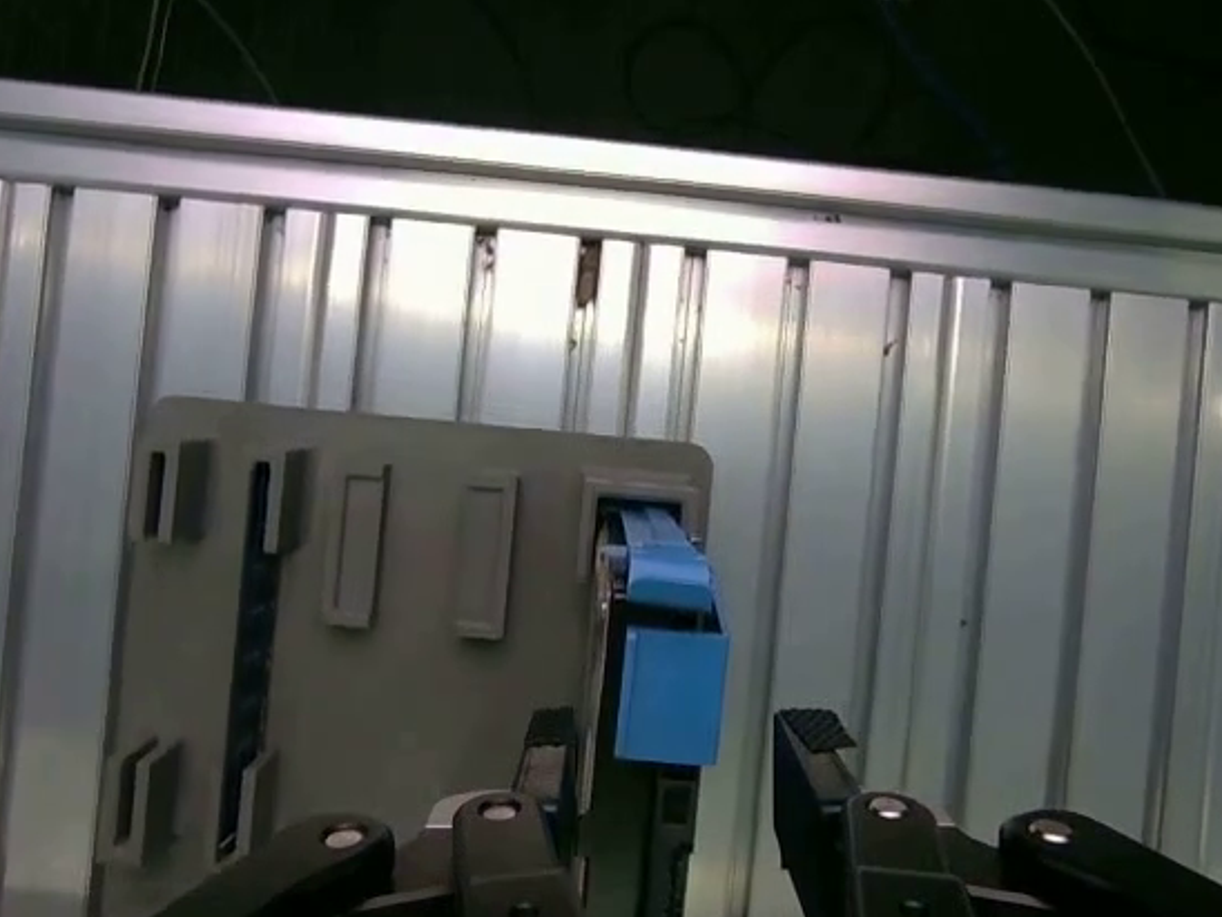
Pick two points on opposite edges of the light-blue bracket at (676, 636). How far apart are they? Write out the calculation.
Actual size ≈ 2.1 cm
Endpoints: (625, 636), (728, 636)
Size in the image = 728 - 625 = 103 px
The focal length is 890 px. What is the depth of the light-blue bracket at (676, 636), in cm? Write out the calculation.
Depth = focal length · actual size / size in the image = 890 · 2.1 / 103 = 18.1 cm
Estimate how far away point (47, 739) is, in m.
0.327
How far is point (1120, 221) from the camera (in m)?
0.341
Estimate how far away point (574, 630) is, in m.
0.324
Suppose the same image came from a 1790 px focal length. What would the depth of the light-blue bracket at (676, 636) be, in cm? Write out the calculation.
Depth = focal length · actual size / size in the image = 1790 · 2.1 / 103 = 36.5 cm
